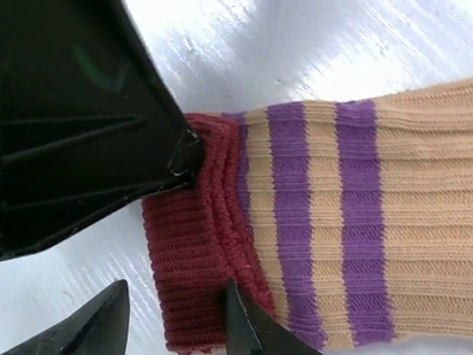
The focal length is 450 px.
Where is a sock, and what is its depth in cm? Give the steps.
Position in the image: (458, 217)
Edge pixels: (346, 103), (350, 347)
Apparent size = √((350 − 346)² + (347 − 103)²) = 244 px
Real size ≈ 7.8 cm
Distance from the camera = focal length × real size / apparent size = 450 × 7.8 / 244 = 14.4 cm
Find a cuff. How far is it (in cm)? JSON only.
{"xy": [188, 275], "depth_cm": 15.4}
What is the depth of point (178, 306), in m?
0.16
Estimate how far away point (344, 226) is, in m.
0.14
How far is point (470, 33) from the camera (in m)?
0.13
